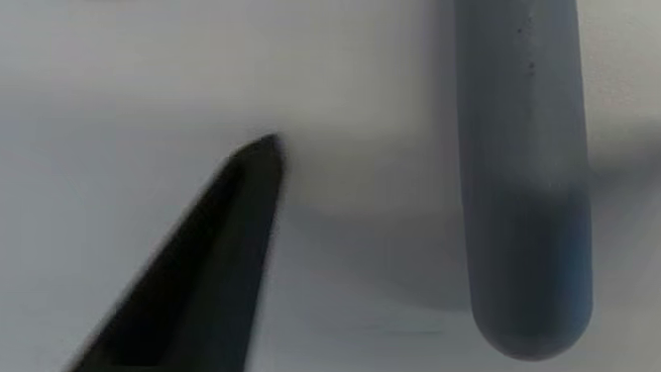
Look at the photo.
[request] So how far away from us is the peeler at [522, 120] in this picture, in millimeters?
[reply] It's roughly 104 millimeters from the lens.
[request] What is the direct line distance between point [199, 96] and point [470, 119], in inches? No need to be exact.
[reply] I get 2 inches.
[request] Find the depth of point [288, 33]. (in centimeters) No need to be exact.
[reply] The depth is 12 centimeters.
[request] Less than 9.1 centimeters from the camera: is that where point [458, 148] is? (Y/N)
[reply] N
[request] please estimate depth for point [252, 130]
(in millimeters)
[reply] The camera is 128 millimeters from point [252, 130].
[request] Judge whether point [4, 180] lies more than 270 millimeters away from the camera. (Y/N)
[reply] N
